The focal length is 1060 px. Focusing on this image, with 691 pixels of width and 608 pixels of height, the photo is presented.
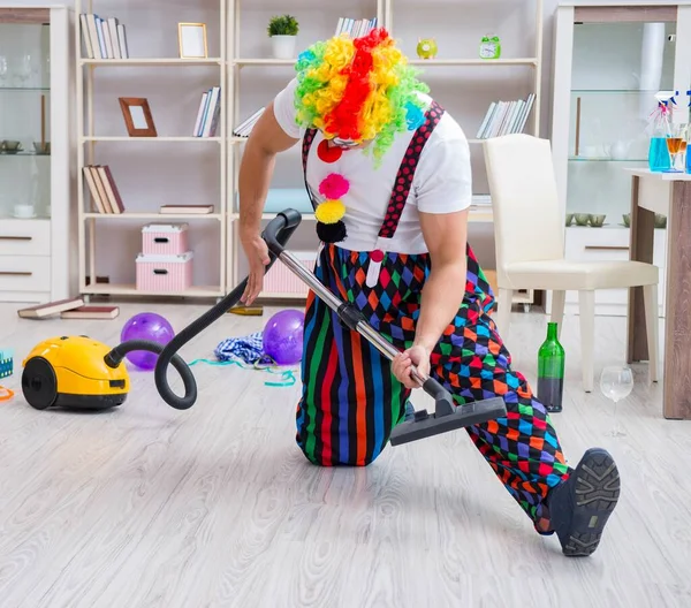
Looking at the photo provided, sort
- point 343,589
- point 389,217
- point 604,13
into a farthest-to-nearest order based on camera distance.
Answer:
point 604,13
point 389,217
point 343,589

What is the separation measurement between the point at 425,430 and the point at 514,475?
288 mm

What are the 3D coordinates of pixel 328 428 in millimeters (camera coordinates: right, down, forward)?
(-39, 291, 2463)

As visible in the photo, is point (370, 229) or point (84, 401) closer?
point (370, 229)

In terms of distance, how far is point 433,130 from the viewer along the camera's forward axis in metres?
2.06

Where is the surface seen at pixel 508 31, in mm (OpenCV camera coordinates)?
(807, -1349, 5238)

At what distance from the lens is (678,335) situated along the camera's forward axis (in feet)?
9.87

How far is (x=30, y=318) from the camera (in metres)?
4.67

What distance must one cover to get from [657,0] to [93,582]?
4.02m

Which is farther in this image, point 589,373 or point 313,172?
point 589,373

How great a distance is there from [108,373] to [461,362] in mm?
1196

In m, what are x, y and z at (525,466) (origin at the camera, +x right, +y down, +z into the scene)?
(0.35, 0.31, 2.04)

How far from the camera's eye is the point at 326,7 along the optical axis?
207 inches

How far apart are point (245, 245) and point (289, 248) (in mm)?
3095

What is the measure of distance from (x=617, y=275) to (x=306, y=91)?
5.85 feet

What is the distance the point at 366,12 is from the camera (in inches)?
207

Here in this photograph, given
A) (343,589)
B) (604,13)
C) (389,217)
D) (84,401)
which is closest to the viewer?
(343,589)

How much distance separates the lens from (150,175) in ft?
17.9

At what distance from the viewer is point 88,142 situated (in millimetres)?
5430

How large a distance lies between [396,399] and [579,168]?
299cm

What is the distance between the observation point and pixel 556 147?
5.04 m

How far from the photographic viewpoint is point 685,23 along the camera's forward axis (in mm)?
4887

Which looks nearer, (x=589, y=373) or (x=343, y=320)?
(x=343, y=320)
